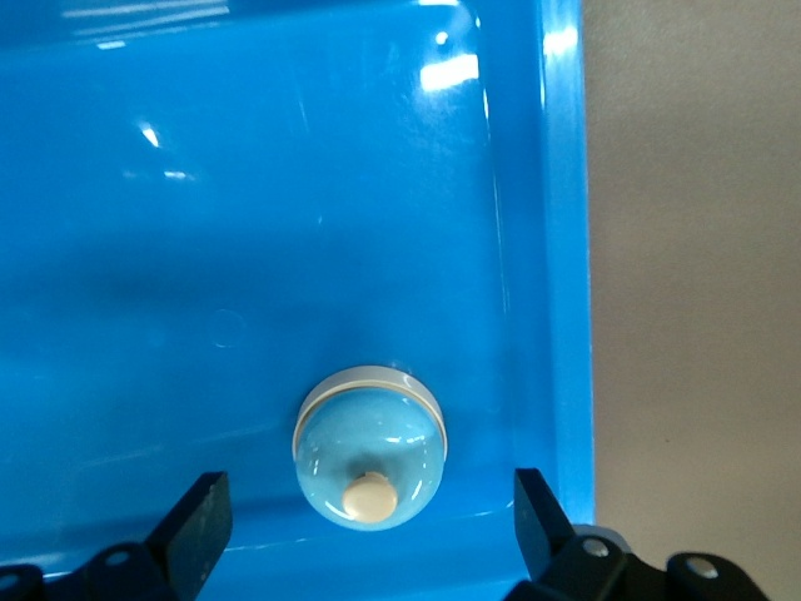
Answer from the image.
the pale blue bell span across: 6 cm
